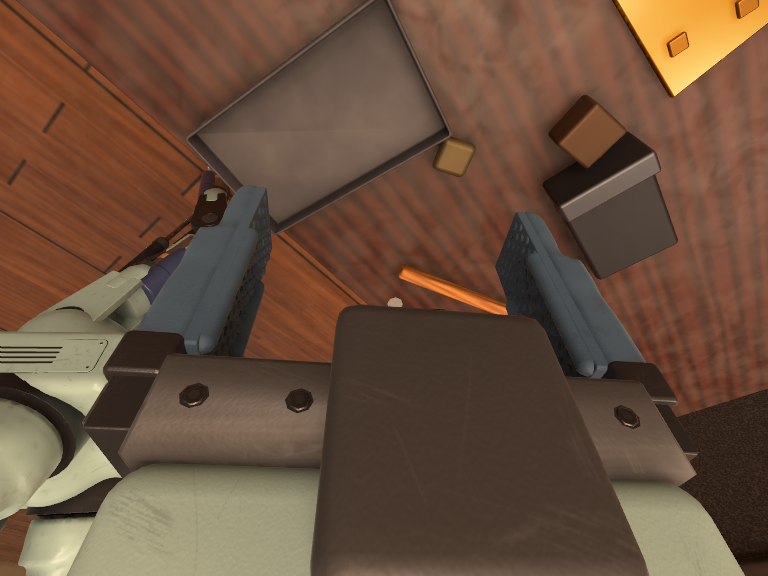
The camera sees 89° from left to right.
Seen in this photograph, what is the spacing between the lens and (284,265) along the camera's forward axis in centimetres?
148.8

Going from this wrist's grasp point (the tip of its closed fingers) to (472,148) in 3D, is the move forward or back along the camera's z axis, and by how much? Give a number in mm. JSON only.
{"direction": "forward", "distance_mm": 265}

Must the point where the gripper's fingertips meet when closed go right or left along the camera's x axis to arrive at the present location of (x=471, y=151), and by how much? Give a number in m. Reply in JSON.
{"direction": "right", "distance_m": 0.093}

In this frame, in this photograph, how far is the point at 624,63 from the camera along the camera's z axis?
1.251ft

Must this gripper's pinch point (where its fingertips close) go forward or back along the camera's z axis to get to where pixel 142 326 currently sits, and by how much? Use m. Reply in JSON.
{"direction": "back", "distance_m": 0.068}

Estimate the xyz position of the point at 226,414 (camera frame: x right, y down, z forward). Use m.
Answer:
(-0.026, 0.021, 0.065)

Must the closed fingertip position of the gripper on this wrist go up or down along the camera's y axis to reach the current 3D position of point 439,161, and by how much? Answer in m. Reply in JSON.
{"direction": "up", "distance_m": 0.116}

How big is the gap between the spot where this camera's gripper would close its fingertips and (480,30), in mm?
310

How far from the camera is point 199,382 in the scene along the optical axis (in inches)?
2.69

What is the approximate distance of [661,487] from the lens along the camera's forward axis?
6.4cm

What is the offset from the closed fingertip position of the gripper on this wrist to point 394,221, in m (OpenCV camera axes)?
(0.011, -0.061, 0.340)

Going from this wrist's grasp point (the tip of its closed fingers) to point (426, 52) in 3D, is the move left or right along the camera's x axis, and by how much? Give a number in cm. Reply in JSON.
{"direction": "right", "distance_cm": 3.8}

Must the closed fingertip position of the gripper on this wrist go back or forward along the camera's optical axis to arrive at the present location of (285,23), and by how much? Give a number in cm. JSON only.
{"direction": "forward", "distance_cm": 19.9}

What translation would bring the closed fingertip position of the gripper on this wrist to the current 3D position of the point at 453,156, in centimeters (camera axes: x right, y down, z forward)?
(7.3, -12.0, 26.9)

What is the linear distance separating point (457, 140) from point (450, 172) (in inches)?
1.39

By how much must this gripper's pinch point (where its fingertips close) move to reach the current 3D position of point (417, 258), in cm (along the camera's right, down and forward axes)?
(4.4, -1.7, 37.9)

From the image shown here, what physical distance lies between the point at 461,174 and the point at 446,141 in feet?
0.140

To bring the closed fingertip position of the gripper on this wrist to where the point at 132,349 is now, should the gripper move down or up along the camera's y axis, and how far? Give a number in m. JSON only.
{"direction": "down", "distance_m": 0.036}

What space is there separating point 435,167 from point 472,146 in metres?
0.045

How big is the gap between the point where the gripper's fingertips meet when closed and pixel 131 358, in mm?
101
